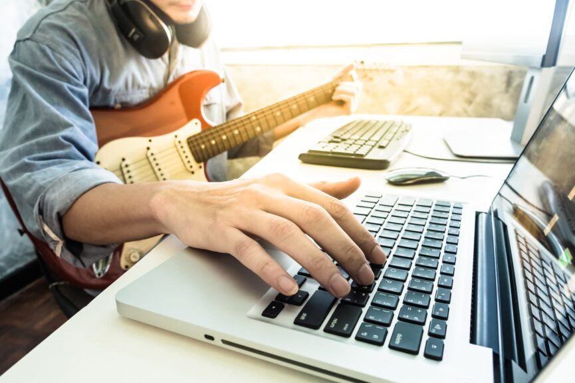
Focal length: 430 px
Along the viewing direction, how far away is the electric guitar?
=> 37.3 in
The computer mouse and the spot at pixel 486,296: which one is nearer to the camera?
=> the spot at pixel 486,296
which one closer to camera, the spot at pixel 141,91 or the spot at pixel 378,168?
=> the spot at pixel 378,168
what depth is the spot at pixel 270,208 at
=> 20.0 in
Estimate, in the real 3D scene, the distance from the electric guitar @ 183,136 to the spot at pixel 141,91.
=> 5.6 in
